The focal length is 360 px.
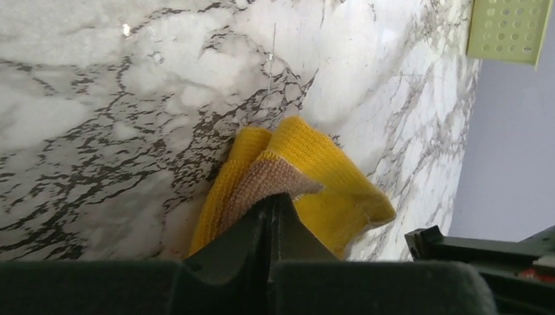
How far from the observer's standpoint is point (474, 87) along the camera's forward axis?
2.034ft

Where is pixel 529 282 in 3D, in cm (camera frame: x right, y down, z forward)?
(8.1, 4.0, 11.2)

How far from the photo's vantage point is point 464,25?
0.439 metres

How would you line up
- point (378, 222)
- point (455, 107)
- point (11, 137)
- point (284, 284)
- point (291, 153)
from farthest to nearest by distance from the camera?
point (455, 107)
point (378, 222)
point (291, 153)
point (11, 137)
point (284, 284)

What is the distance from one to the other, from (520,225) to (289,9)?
29.58 inches

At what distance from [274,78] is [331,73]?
0.049 meters

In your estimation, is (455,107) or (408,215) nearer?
(408,215)

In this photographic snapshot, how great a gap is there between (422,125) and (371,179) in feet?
0.434

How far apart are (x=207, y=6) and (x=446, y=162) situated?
0.504 metres

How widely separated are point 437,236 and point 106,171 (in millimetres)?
160

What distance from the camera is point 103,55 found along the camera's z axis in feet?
0.293

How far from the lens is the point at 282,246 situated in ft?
0.286

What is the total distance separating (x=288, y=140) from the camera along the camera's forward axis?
0.425 feet

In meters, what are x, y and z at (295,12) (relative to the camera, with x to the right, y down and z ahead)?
(0.008, -0.061, 0.149)

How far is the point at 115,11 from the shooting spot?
9.0cm

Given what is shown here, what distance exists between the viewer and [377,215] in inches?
6.90

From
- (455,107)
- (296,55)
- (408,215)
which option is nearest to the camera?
(296,55)

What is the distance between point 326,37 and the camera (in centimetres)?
17.3

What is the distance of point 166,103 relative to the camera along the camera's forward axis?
10.7 centimetres

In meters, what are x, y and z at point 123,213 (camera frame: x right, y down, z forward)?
(-0.044, 0.016, 0.103)

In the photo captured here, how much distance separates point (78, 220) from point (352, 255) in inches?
8.50

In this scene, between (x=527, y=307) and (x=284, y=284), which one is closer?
(x=284, y=284)

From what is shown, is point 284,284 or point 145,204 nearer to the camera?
point 284,284
